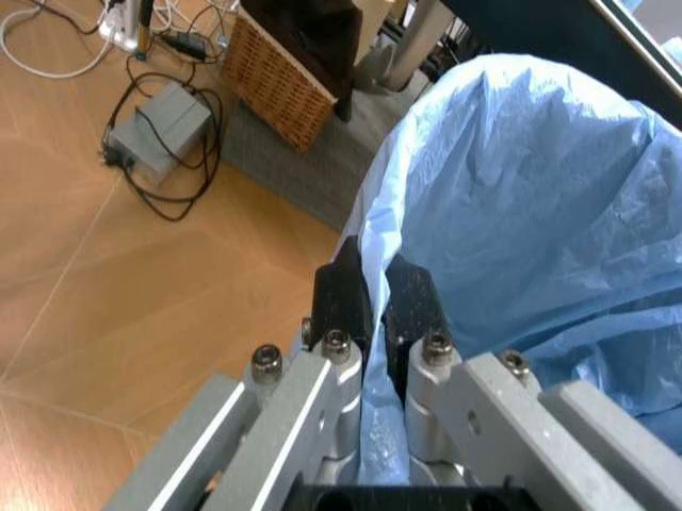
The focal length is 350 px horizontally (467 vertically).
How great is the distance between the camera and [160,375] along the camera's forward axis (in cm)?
70.4

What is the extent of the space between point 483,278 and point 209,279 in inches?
29.84

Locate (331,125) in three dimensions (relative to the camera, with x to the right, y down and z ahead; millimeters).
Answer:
(-22, -340, 1180)

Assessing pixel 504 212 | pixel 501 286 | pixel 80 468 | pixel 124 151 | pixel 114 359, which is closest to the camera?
pixel 504 212

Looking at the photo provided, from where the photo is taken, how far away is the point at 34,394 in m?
0.60

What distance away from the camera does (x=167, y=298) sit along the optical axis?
2.550 feet

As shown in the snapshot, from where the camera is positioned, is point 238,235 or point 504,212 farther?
point 238,235

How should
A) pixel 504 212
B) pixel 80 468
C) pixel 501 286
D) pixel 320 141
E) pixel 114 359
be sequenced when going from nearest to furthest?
pixel 504 212 → pixel 501 286 → pixel 80 468 → pixel 114 359 → pixel 320 141

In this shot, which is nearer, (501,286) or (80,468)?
(501,286)

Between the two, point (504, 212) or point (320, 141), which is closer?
point (504, 212)

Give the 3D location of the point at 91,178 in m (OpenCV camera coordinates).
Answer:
(-0.582, -0.140, 0.805)

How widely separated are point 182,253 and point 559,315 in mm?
817

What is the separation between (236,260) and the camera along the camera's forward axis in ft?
2.98

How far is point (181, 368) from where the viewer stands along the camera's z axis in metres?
0.73

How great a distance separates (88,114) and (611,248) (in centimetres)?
107.8

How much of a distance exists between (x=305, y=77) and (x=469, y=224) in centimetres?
81.3

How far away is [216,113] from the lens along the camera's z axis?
107.5cm

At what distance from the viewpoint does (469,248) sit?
0.19m

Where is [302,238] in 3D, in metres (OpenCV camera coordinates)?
(-0.110, -0.042, 1.050)

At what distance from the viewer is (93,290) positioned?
710mm

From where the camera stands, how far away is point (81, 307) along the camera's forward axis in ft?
2.25

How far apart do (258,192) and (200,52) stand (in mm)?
437

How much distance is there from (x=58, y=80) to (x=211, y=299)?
58.3cm
